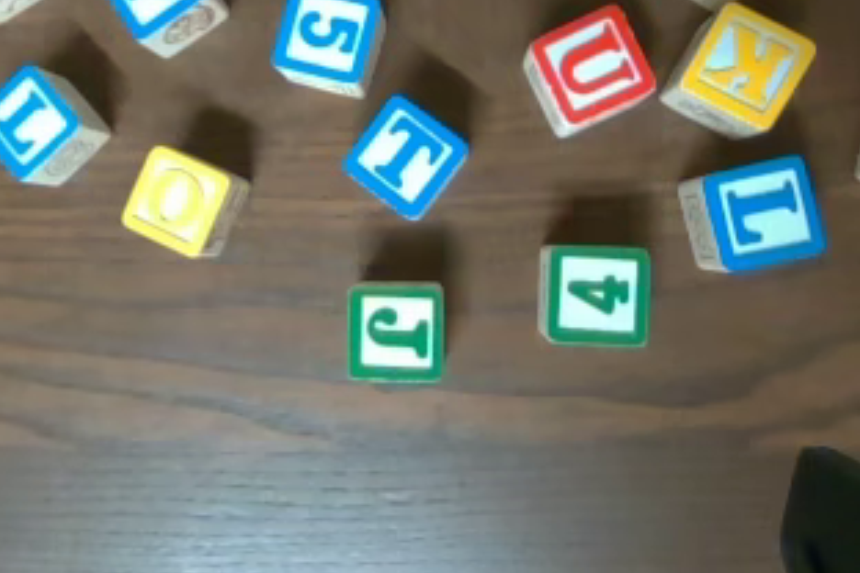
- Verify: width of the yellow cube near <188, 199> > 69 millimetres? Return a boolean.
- false
